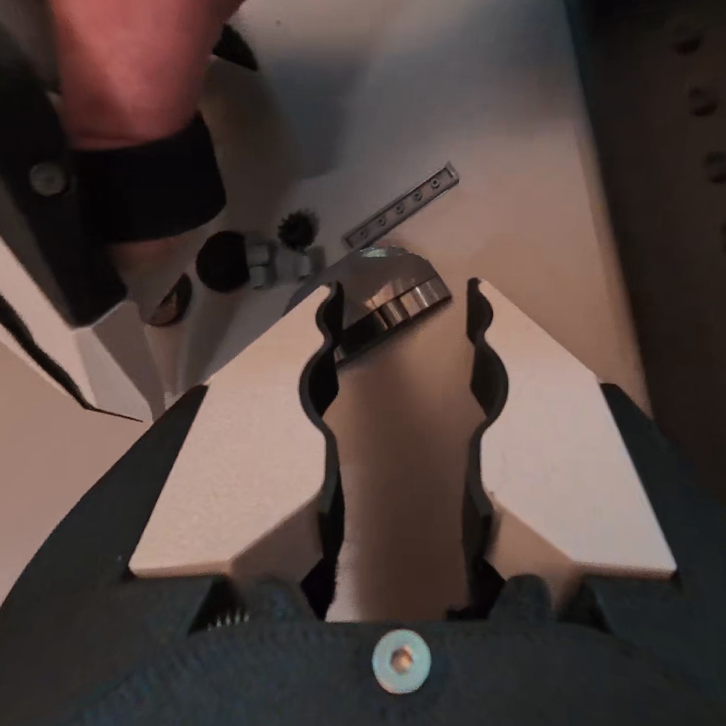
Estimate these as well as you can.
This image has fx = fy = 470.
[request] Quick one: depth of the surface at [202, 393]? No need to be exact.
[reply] 9 cm
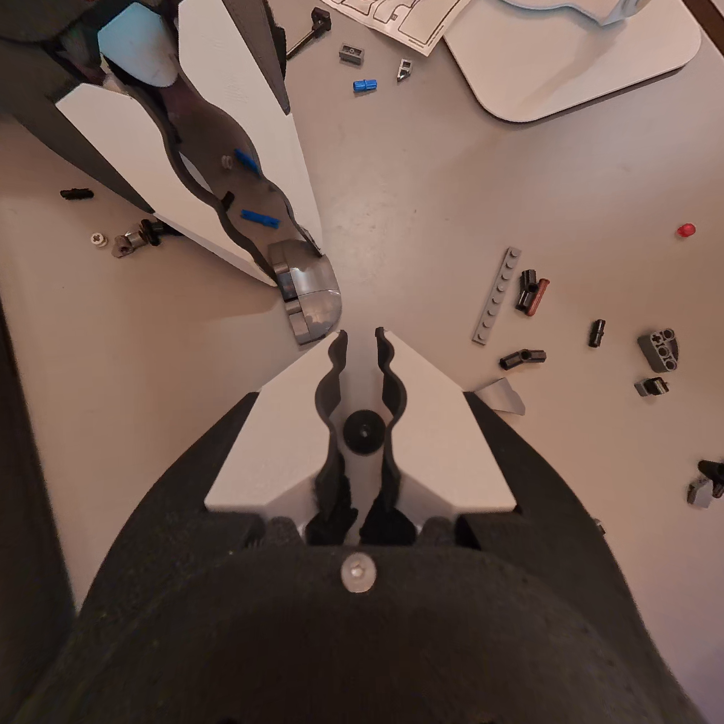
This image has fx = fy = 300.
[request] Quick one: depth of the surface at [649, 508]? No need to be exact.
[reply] 16 cm
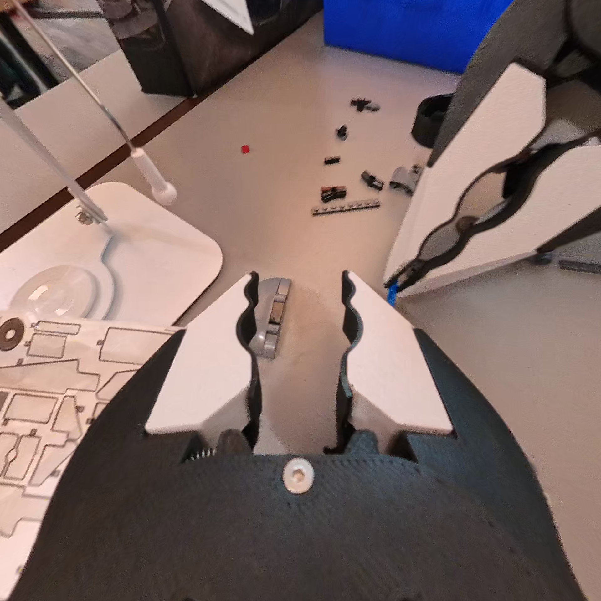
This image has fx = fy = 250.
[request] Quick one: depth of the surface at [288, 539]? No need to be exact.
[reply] 4 cm
